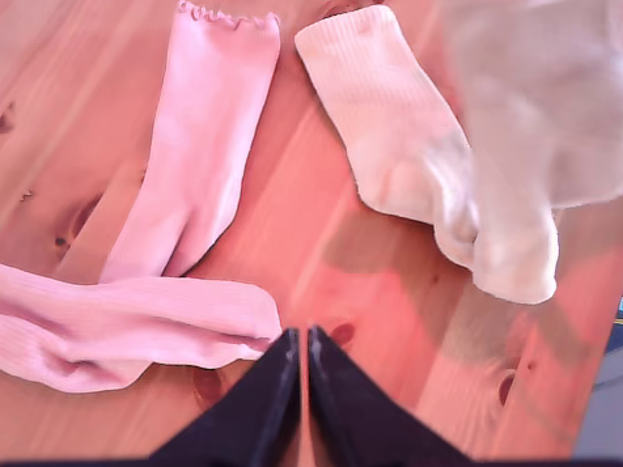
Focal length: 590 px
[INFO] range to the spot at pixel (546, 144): 0.239 m.
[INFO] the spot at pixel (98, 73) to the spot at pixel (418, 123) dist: 0.221 m.
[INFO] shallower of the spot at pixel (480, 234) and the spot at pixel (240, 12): The spot at pixel (480, 234).
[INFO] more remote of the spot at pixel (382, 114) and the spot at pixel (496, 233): The spot at pixel (382, 114).
